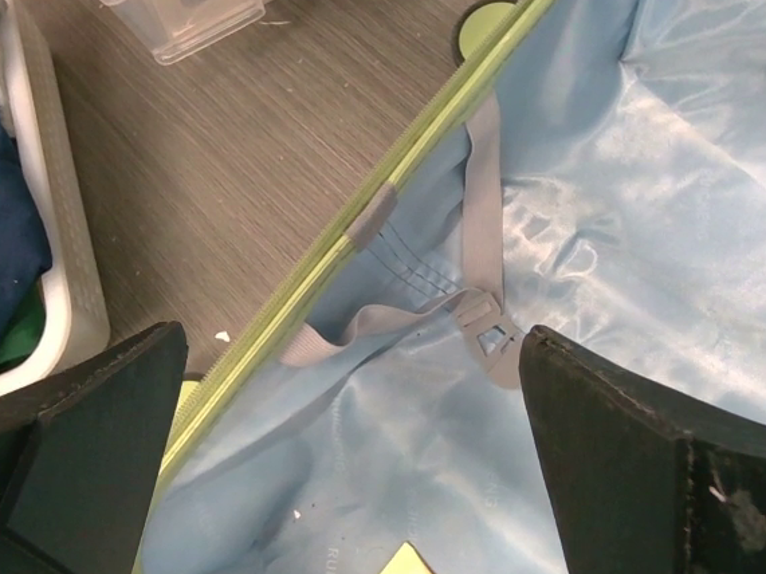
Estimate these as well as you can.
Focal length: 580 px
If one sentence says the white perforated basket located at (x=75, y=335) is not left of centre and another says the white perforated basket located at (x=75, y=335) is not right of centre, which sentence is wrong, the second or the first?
the first

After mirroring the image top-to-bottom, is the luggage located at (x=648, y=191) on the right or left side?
right

